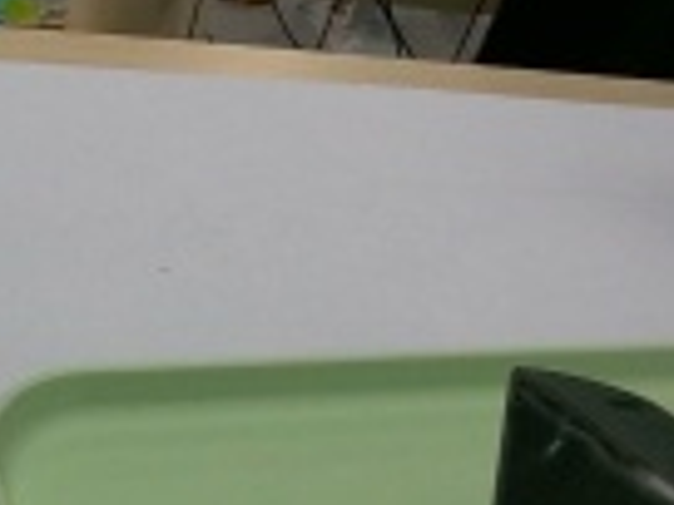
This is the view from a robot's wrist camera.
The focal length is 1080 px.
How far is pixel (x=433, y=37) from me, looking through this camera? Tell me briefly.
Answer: Estimated at 2.172 m.
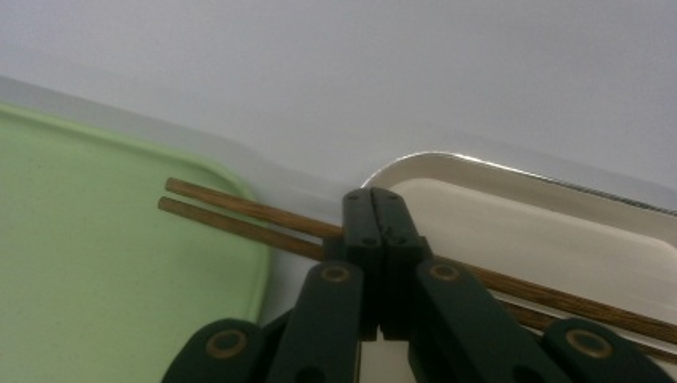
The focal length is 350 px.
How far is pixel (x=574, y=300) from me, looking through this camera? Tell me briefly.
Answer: Estimated at 0.107 m.
